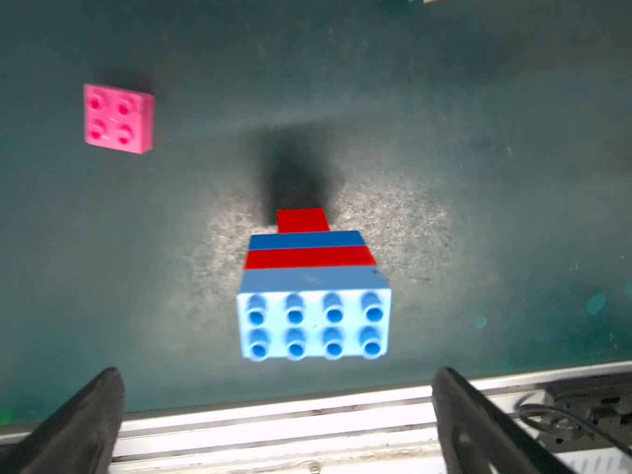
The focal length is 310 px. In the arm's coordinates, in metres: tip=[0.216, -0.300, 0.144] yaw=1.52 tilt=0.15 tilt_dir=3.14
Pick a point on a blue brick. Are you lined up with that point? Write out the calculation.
Blue brick: pixel (306, 312)
Spot straight below the gripper: (277, 315)
Error right in the image: about 0.012 m
Error up in the image: about 0.003 m
Image right, in the arm's axes = (cos(yaw), sin(yaw)) = (cos(1.52), sin(1.52)) = (0.051, 0.999)
Image up, in the arm's axes = (-sin(yaw), cos(yaw)) = (-0.999, 0.051)
Move = error right * image right + error up * image up = 0.012 * (0.051, 0.999) + 0.003 * (-0.999, 0.051) = (-0.002, 0.012) m
Target = tip + move = (0.216, -0.300) + (-0.002, 0.012) = (0.214, -0.288) m
Length of the move = sqrt((-0.002)^2 + 0.012^2) = 0.012 m
Lined up (within 0.02 m)? 0.012 < 0.02, so yes
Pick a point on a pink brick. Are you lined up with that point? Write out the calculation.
Pink brick: pixel (117, 109)
Spot straight below the gripper: (277, 315)
Error right in the image: about -0.094 m
Error up in the image: about 0.076 m
Image right, in the arm's axes = (cos(yaw), sin(yaw)) = (cos(1.52), sin(1.52)) = (0.051, 0.999)
Image up, in the arm's axes = (-sin(yaw), cos(yaw)) = (-0.999, 0.051)
Move = error right * image right + error up * image up = -0.094 * (0.051, 0.999) + 0.076 * (-0.999, 0.051) = (-0.081, -0.090) m
Target = tip + move = (0.216, -0.300) + (-0.081, -0.090) = (0.135, -0.390) m
Length of the move = sqrt((-0.081)^2 + (-0.090)^2) = 0.121 m
Lined up (within 0.02 m)? 0.121 >= 0.02, so no
